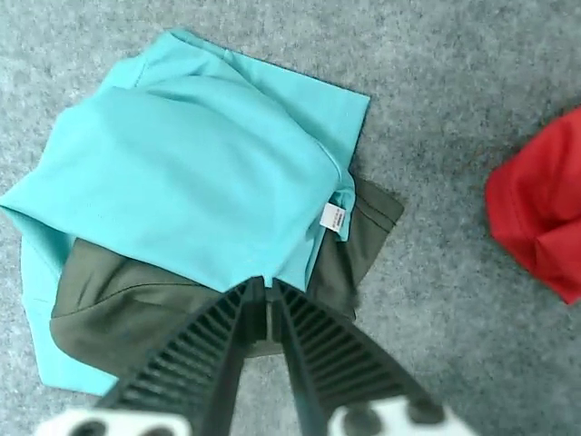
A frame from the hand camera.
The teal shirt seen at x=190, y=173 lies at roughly 19.7 cm from the camera.
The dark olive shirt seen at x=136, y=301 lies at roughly 19.9 cm from the camera.
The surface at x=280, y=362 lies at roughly 24.8 cm from the camera.
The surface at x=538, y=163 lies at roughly 21.6 cm from the camera.
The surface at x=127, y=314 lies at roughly 20.0 cm from the camera.
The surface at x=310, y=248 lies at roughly 21.0 cm from the camera.
